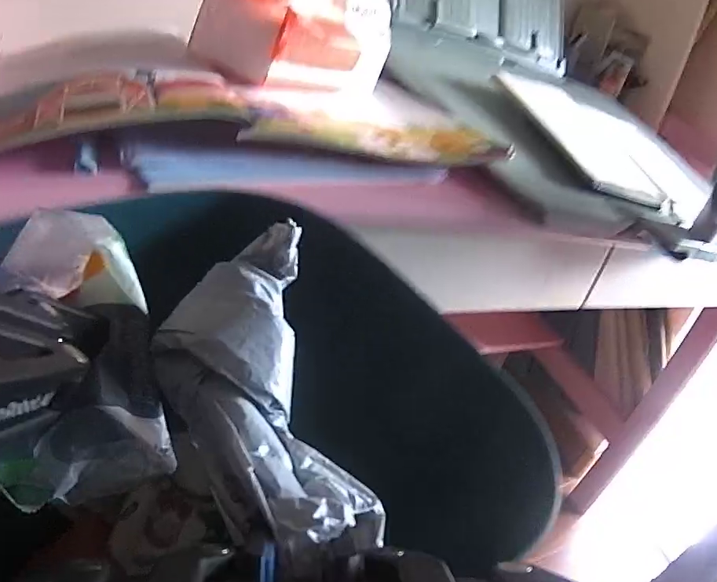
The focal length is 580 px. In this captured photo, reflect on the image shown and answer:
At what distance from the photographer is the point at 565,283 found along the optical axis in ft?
1.61

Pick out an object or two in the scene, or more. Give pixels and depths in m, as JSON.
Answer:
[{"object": "grey plastic bag", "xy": [244, 356], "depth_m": 0.158}]

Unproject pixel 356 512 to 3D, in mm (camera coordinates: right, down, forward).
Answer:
(0, 51, 128)

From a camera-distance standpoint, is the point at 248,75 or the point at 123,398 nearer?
the point at 123,398

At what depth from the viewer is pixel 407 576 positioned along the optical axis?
3.24 inches

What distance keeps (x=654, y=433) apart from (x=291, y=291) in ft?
3.32

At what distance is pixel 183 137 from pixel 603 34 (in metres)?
0.90

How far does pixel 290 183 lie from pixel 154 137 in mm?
81

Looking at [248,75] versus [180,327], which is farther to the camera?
[248,75]

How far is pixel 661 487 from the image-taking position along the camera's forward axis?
54.67 inches

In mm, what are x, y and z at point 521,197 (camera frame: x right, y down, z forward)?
(117, -69, 406)

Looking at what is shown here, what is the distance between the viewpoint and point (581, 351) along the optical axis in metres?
1.22

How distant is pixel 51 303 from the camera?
145 mm

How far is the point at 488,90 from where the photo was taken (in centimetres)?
56.0

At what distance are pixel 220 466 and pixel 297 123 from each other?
24.8 centimetres

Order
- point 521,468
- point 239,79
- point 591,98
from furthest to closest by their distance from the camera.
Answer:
1. point 591,98
2. point 239,79
3. point 521,468

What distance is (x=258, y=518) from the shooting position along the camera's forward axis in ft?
0.40

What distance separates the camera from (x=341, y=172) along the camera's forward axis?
0.35 metres
